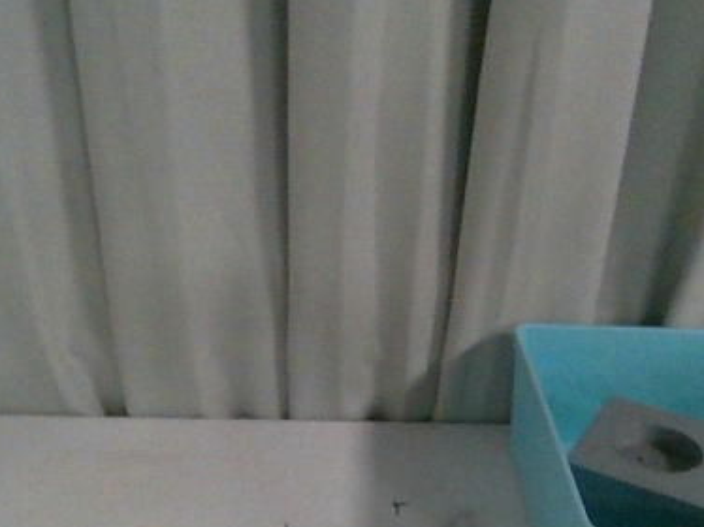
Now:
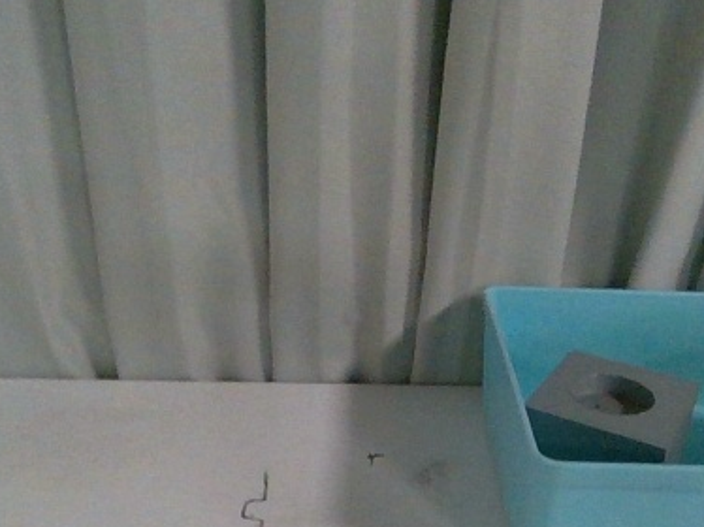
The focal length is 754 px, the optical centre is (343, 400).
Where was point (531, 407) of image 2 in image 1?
[575, 464]
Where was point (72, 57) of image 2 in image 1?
[81, 83]
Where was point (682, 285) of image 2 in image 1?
out of view
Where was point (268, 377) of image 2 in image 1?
[284, 414]
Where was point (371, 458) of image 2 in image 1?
[397, 507]
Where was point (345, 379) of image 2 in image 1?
[365, 416]
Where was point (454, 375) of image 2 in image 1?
[479, 413]
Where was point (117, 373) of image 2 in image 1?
[126, 410]
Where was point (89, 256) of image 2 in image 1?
[97, 289]
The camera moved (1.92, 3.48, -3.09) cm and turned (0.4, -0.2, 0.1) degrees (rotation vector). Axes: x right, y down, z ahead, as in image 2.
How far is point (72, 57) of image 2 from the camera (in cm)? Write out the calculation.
In image 1: (81, 83)
Lens distortion: small
With the camera's turn undone = (81, 83) rotated by (-0.4, 0.2, -0.1) degrees = (84, 90)
Disparity in y = 90 - 57 = 33 px
Pixels from centre = 90 - 400 = -310 px
Depth = (focal length * move down - pixels from centre * move ahead) / disparity = (754 * 3.48 - (-310) * (-3.09)) / 33 = (2623.92 - 957.9) / 33 = 1666.02 / 33 = 50.5 cm
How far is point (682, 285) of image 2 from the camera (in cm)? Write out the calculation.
In image 1: out of view, so can't triangulate
Depth: about 61.0 cm
